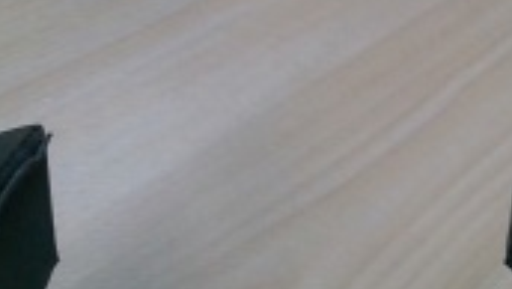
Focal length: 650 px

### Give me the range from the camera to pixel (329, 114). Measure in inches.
~7.0 in.

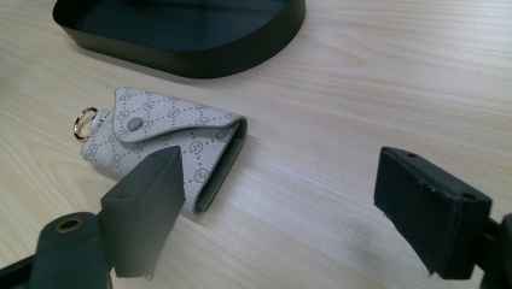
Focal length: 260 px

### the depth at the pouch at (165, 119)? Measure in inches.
~6.5 in.

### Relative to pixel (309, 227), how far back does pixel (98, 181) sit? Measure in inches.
~1.9 in.

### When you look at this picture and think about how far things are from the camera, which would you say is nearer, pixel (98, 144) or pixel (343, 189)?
Pixel (343, 189).

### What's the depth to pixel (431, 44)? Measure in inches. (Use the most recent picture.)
~7.2 in.

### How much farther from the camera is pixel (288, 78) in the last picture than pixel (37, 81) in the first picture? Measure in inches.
1.6 in.

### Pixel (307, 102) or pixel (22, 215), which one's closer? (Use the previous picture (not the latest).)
Pixel (22, 215).

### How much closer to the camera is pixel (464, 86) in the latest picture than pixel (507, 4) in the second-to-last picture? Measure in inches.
2.4 in.

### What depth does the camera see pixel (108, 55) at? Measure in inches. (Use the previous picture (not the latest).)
~6.5 in.

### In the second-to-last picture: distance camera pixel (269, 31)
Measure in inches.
~7.3 in.

